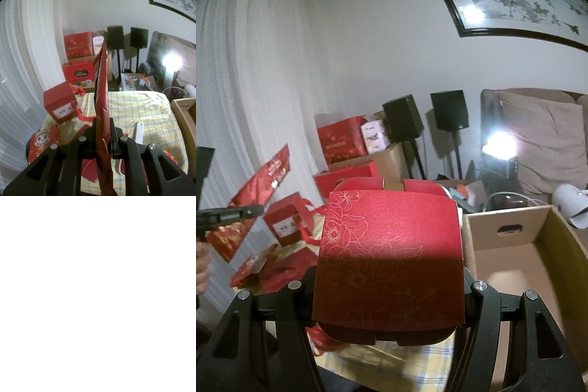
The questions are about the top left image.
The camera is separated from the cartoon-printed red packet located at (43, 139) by 29.1 cm.
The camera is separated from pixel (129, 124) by 32.6 cm.
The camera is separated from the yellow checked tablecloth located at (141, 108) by 37.2 cm.
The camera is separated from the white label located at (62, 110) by 33.5 cm.
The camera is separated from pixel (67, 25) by 73.0 cm.
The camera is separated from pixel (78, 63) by 69.2 cm.
